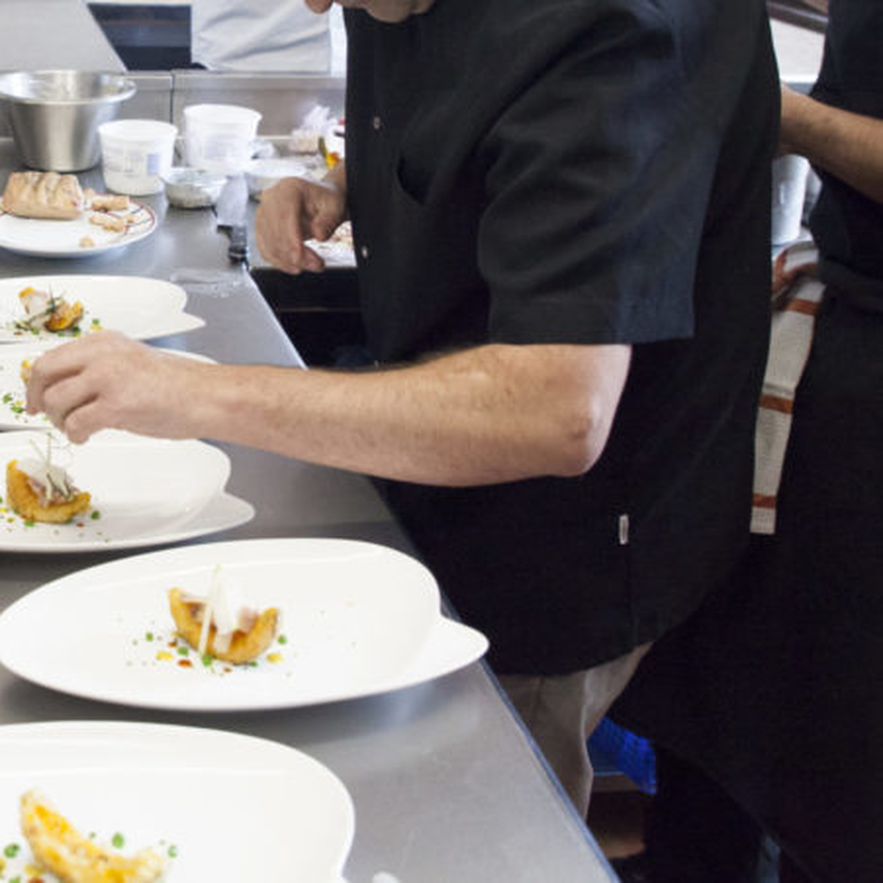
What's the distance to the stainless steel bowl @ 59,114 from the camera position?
2.12m

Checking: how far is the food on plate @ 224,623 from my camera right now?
1.20m

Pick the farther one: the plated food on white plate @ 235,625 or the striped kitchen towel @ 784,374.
the striped kitchen towel

